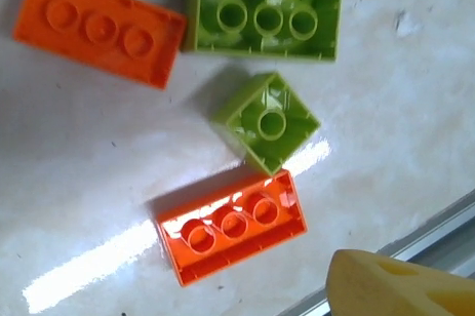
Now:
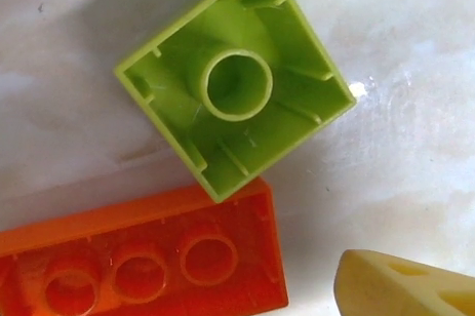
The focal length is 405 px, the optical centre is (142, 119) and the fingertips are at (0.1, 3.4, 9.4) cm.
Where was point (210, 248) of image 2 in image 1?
[266, 206]
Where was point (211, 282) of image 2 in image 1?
[269, 224]
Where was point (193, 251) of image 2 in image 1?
[258, 209]
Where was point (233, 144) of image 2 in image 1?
[271, 151]
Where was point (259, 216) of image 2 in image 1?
[286, 187]
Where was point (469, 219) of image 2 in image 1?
[386, 180]
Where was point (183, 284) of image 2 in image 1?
[253, 230]
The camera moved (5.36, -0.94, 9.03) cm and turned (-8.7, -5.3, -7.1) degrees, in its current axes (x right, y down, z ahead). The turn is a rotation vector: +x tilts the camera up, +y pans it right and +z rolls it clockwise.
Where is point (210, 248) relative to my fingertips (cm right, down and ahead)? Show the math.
Same point in image 1: (266, 206)
Lens distortion: small
Corrected for the turn = (266, 206) rotated by (8.7, 5.3, 7.1) degrees = (297, 162)
Shift in x = 297 - 210 = 87 px
Pixels from centre = 297 - 142 = 155 px
Depth = (focal length * move right - pixels from centre * move ahead) / shift = (405 * 5.36 - 155 * 9.03) / 87 = (2170.8 - 1399.65) / 87 = 771.15 / 87 = 8.9 cm
Right of the camera = (x - centre x) * depth / focal length = (210 - 142) * 8.9 / 405 = 1.5 cm
Down from the camera = (y - centre y) * depth / focal length = (248 - 119) * 8.9 / 405 = 2.8 cm
Offset = (right, down, depth) - fingertips = (1.5, 2.8, 8.9) - (0.1, 3.4, 9.4) = (1.4, -0.6, -0.5) cm
Between the fingers? yes
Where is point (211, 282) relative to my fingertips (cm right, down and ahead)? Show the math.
Same point in image 1: (269, 224)
Lens distortion: small
Corrected for the turn = (269, 224) rotated by (8.7, 5.3, 7.1) degrees = (296, 180)
Shift in y = 180 - 282 = -102 px
Pixels from centre = 180 - 119 = 61 px
Depth = (focal length * move down - pixels from centre * move ahead) / shift = (405 * (-0.94) - 61 * 9.03) / (-102) = (-380.7 - 550.83) / (-102) = -931.53 / (-102) = 9.1 cm
Right of the camera = (x - centre x) * depth / focal length = (211 - 142) * 9.1 / 405 = 1.6 cm
Down from the camera = (y - centre y) * depth / focal length = (282 - 119) * 9.1 / 405 = 3.7 cm
Offset = (right, down, depth) - fingertips = (1.6, 3.7, 9.1) - (0.1, 3.4, 9.4) = (1.5, 0.3, -0.3) cm
Between the fingers? yes
